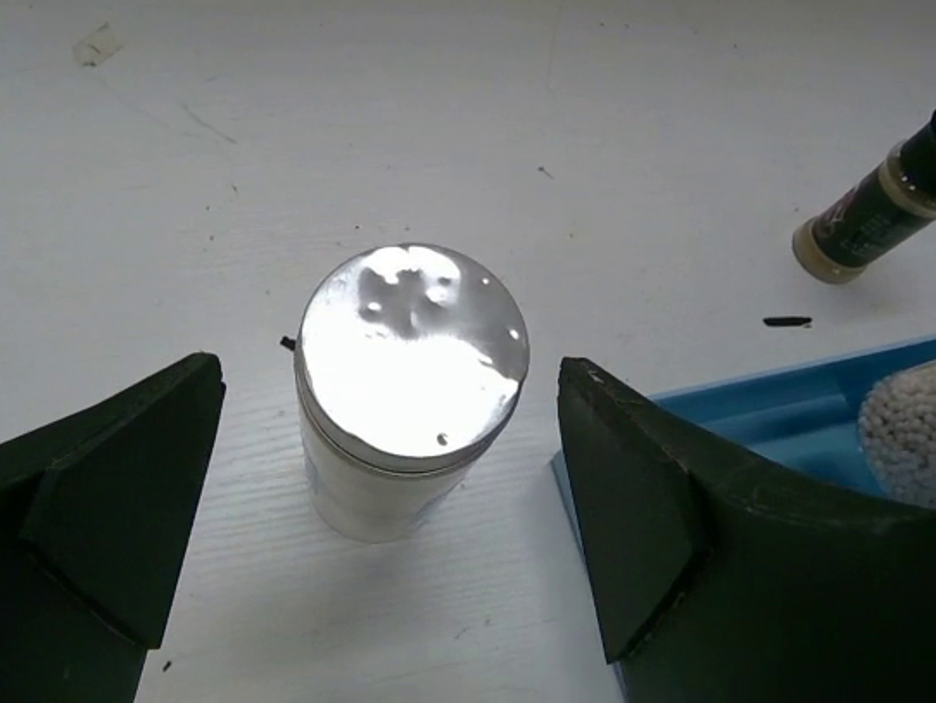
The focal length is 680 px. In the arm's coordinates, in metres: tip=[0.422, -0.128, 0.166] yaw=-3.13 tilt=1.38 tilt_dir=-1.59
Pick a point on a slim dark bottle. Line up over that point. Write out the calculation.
Slim dark bottle: at (924, 180)
Where the gripper would land: (380, 388)
Error right in the image ≈ 0.249 m
Error up in the image ≈ 0.135 m
Image right, in the arm's axes = (cos(yaw), sin(yaw)) = (cos(-3.13), sin(-3.13)) = (-1.000, -0.012)
Image up, in the arm's axes = (-sin(yaw), cos(yaw)) = (0.012, -1.000)
Move = error right * image right + error up * image up = 0.249 * (-1.000, -0.012) + 0.135 * (0.012, -1.000) = (-0.247, -0.138) m
Target = tip + move = (0.422, -0.128) + (-0.247, -0.138) = (0.175, -0.266) m
Length of the move = sqrt((-0.247)^2 + (-0.138)^2) = 0.283 m
Lined up to begin with (within 0.02 m)? 0.283 >= 0.02, so no
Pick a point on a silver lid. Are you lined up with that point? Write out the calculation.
Silver lid: at (413, 349)
Where the gripper would land: (380, 388)
Error right in the image ≈ 0.008 m
Error up in the image ≈ 0.010 m
Image right, in the arm's axes = (cos(yaw), sin(yaw)) = (cos(-3.13), sin(-3.13)) = (-1.000, -0.012)
Image up, in the arm's axes = (-sin(yaw), cos(yaw)) = (0.012, -1.000)
Move = error right * image right + error up * image up = 0.008 * (-1.000, -0.012) + 0.010 * (0.012, -1.000) = (-0.008, -0.010) m
Target = tip + move = (0.422, -0.128) + (-0.008, -0.010) = (0.414, -0.138) m
Length of the move = sqrt((-0.008)^2 + (-0.010)^2) = 0.013 m
Lined up (within 0.02 m)? 0.013 < 0.02, so yes
